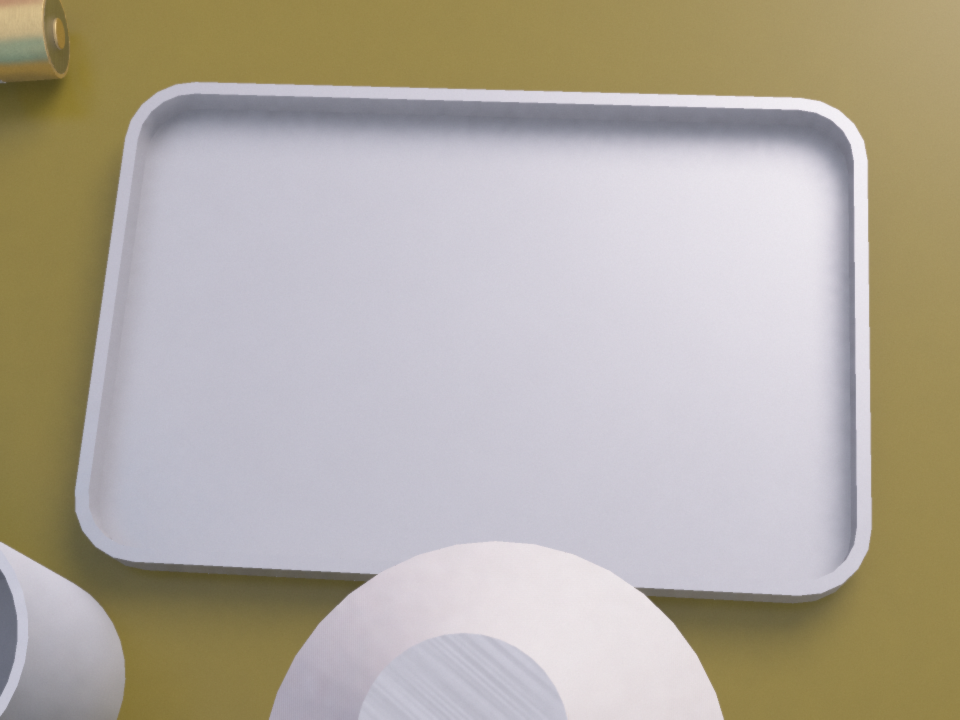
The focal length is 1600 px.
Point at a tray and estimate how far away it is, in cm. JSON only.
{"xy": [485, 336], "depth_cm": 56.6}
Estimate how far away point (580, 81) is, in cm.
59.8
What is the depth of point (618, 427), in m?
0.55
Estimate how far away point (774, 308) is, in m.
0.56
